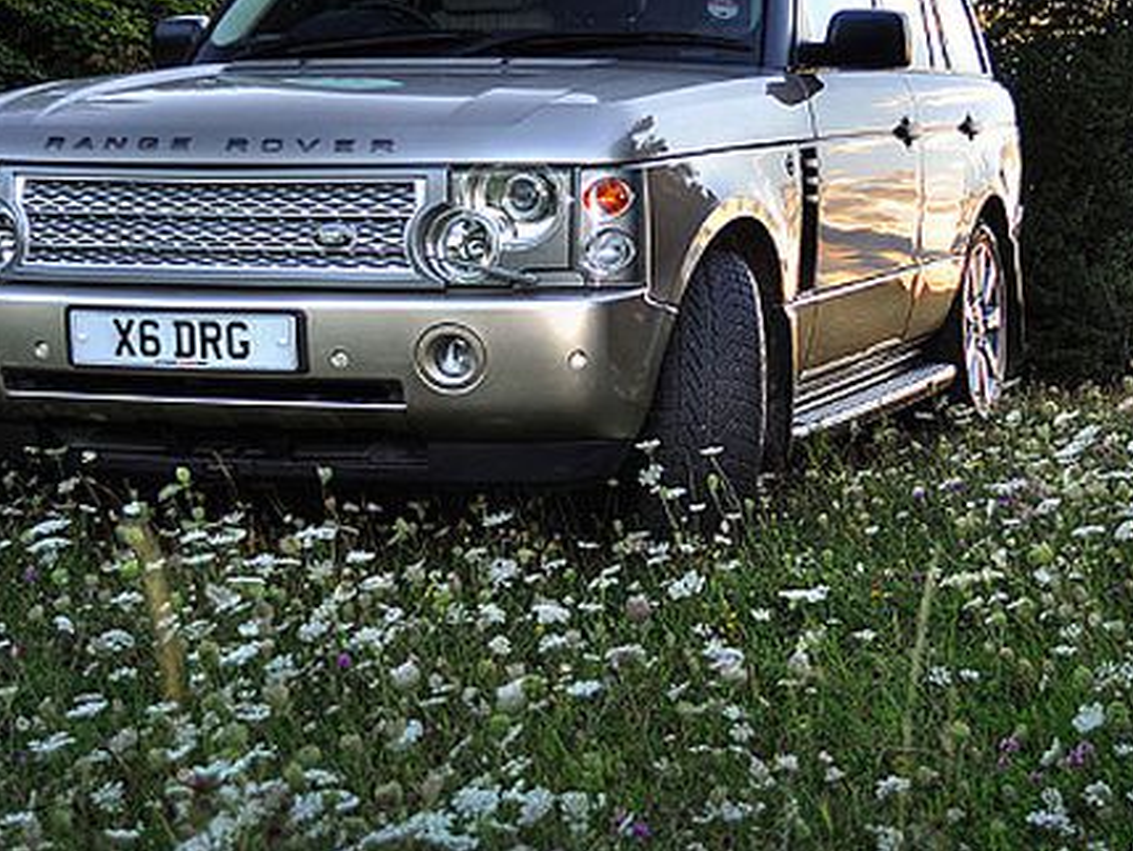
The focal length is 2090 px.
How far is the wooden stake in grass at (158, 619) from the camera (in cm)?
412.1
